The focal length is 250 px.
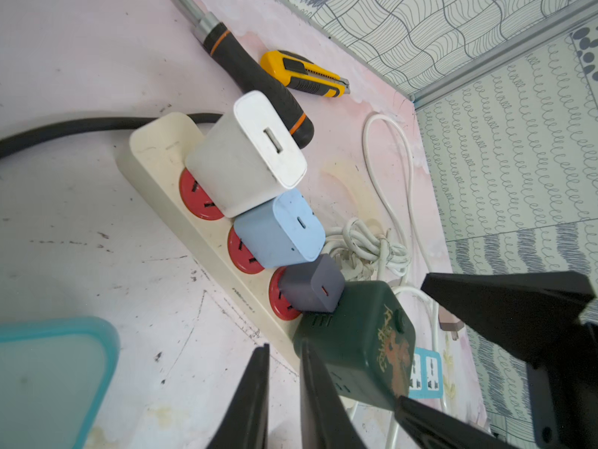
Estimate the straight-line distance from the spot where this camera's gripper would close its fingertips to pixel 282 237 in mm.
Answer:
63

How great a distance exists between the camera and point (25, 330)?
0.271 feet

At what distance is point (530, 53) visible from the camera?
20.88 inches

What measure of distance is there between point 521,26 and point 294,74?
0.53 metres

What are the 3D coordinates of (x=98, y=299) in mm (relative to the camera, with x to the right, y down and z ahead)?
(-110, 39, 132)

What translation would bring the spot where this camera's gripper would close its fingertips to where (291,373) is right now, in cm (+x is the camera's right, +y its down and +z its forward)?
(-0.2, 6.8, 11.7)

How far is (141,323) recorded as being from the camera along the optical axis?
145 millimetres

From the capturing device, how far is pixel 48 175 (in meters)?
0.13

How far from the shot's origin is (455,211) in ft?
2.05

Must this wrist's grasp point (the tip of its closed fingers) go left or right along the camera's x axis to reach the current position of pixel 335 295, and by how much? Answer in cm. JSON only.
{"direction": "right", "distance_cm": 2.9}

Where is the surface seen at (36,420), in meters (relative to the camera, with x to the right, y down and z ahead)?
(-0.087, 0.061, 0.080)

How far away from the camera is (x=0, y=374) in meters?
0.08

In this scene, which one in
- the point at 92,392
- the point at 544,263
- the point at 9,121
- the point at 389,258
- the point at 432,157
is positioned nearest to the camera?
the point at 92,392

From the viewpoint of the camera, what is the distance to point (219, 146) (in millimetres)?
124

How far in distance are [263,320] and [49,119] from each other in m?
0.17

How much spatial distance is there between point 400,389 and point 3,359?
183 mm

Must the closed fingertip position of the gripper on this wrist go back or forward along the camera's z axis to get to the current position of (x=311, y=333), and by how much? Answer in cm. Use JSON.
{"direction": "forward", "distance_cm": 7.4}

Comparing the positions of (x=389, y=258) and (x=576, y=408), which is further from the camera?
(x=389, y=258)

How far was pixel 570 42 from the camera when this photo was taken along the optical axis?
49.2cm

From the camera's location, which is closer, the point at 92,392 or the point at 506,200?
the point at 92,392

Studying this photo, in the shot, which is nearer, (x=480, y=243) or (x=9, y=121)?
(x=9, y=121)

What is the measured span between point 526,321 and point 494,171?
528mm

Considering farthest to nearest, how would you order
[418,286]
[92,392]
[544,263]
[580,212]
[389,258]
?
1. [544,263]
2. [580,212]
3. [418,286]
4. [389,258]
5. [92,392]

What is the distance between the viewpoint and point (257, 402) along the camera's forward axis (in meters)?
0.07

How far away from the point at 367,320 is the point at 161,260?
0.13m

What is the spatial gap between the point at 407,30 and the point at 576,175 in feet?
1.30

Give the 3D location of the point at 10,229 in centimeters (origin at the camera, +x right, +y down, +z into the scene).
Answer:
(-13.9, 0.2, 11.3)
